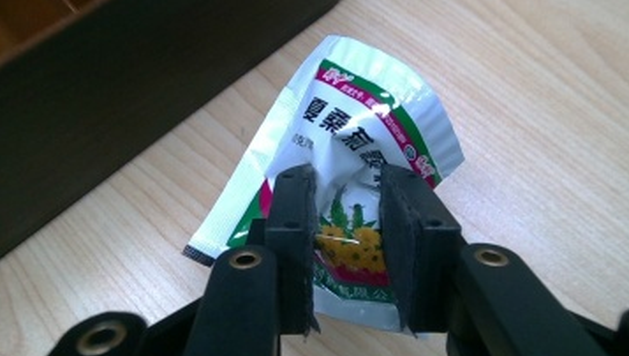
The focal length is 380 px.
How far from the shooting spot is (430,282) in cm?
7.4

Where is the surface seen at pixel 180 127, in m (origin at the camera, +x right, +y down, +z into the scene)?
(-0.053, -0.020, 0.150)

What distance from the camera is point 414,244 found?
0.239 ft

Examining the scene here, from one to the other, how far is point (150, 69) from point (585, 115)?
16.5 cm

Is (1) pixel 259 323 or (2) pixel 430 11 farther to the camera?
(2) pixel 430 11

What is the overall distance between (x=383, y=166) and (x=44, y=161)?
0.326 feet

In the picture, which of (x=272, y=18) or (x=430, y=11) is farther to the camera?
(x=430, y=11)

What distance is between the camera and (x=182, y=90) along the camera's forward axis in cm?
13.5

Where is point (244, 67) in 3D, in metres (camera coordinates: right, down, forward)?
(-0.028, -0.044, 0.152)

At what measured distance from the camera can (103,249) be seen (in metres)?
0.135

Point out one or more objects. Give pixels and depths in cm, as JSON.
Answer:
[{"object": "small printed sachet", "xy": [355, 159], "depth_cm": 9.7}]

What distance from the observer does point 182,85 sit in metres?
0.133

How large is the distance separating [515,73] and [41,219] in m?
0.191

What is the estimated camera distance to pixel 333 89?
96 millimetres

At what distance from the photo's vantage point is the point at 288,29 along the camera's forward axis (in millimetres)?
154

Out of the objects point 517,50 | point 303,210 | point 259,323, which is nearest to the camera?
point 259,323

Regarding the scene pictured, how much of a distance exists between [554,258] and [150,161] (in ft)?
0.500

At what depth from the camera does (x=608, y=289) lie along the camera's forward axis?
0.437 feet
